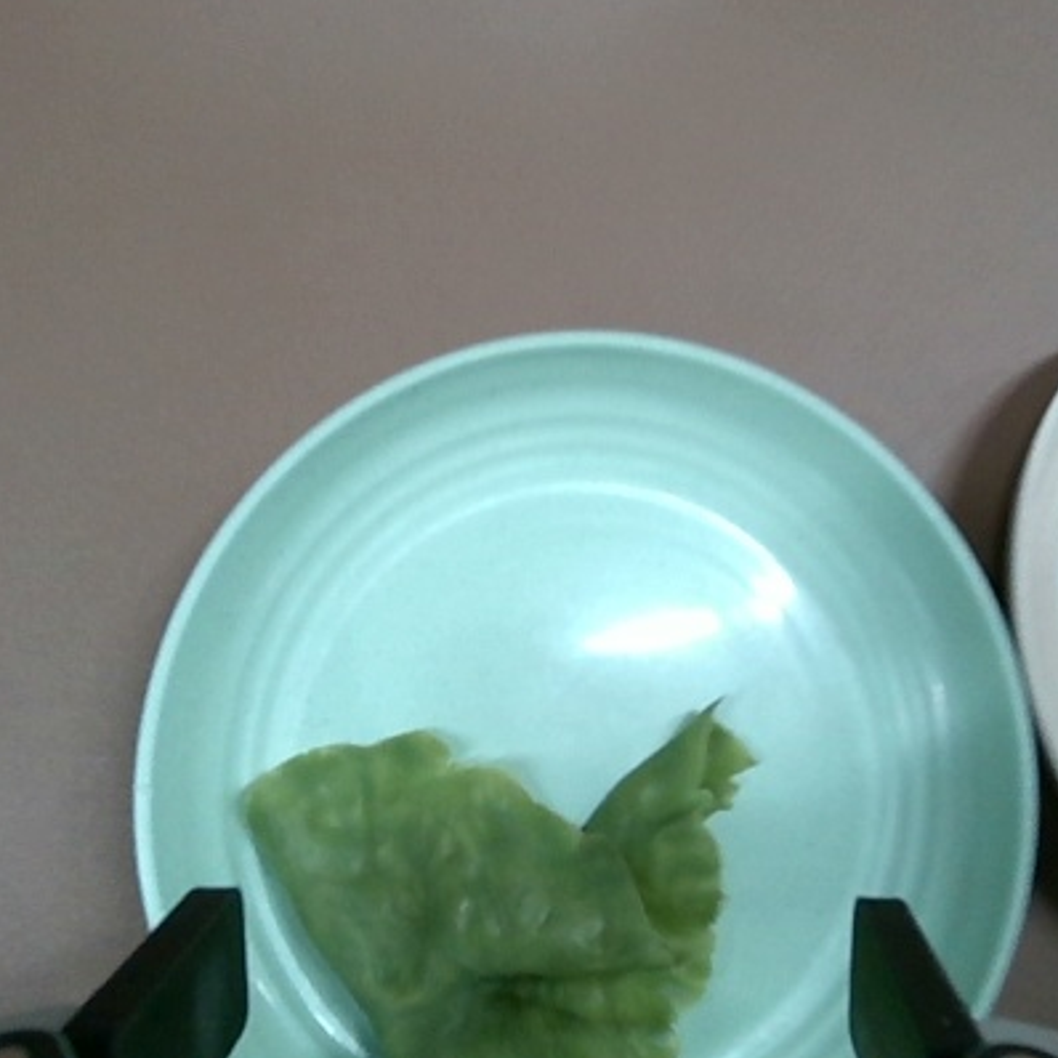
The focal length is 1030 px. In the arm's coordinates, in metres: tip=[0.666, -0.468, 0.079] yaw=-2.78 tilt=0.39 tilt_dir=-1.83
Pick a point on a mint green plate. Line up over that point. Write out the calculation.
Mint green plate: pixel (556, 543)
Where the gripper would land: (503, 908)
Gap right in the image: about 0.015 m
Gap up in the image: about 0.084 m
Image right, in the arm's axes = (cos(yaw), sin(yaw)) = (cos(-2.78), sin(-2.78)) = (-0.935, -0.354)
Image up, in the arm's axes = (-sin(yaw), cos(yaw)) = (0.354, -0.935)
Move = gap right * image right + gap up * image up = 0.015 * (-0.935, -0.354) + 0.084 * (0.354, -0.935) = (0.016, -0.084) m
New position = tip + move = (0.666, -0.468) + (0.016, -0.084) = (0.682, -0.552) m
Distance to move = sqrt(0.016^2 + (-0.084)^2) = 0.086 m
Already lined up (within 0.02 m)? 0.086 >= 0.02, so no
